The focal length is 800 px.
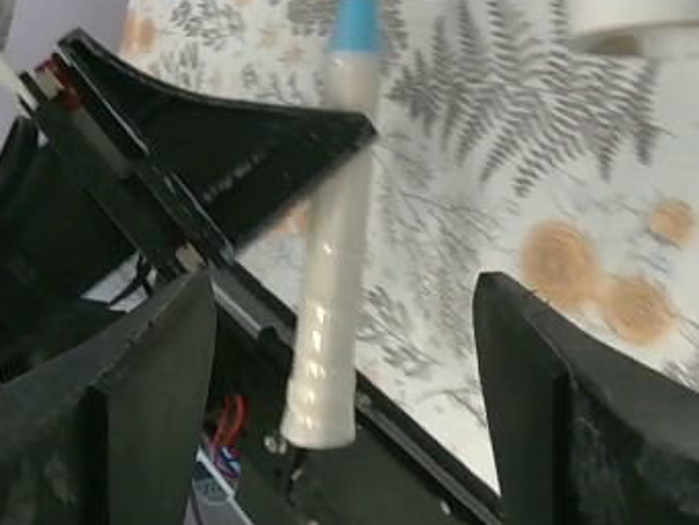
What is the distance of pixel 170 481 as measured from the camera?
0.122m

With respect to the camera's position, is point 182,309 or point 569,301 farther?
point 569,301

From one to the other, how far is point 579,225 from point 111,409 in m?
0.283

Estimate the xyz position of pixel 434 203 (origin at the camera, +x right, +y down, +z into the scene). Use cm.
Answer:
(4.3, -3.1, 40.7)

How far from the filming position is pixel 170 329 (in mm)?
122

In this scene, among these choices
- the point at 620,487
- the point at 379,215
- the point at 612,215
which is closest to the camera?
the point at 620,487

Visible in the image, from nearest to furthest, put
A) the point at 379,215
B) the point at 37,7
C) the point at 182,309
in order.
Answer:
the point at 182,309 → the point at 379,215 → the point at 37,7

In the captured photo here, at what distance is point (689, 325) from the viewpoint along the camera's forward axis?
0.311 metres

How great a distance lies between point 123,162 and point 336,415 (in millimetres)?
131

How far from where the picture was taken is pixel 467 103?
1.270 feet

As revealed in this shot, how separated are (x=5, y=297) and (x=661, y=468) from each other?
268 millimetres

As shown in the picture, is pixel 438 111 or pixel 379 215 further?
pixel 379 215

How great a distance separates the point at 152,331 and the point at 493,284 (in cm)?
6.0

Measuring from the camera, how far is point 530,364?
0.109 m

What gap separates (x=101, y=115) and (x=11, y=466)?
0.764 ft

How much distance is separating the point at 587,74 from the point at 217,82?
0.298 metres

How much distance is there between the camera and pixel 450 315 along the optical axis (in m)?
0.403

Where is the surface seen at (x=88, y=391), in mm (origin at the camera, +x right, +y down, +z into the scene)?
(-29, 14, 91)

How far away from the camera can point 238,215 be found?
0.300m

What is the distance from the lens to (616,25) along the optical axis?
0.835ft

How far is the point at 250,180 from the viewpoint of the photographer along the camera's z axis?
302mm

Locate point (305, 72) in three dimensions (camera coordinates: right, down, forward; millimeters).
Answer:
(-27, -116, 480)

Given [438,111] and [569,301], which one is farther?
[438,111]
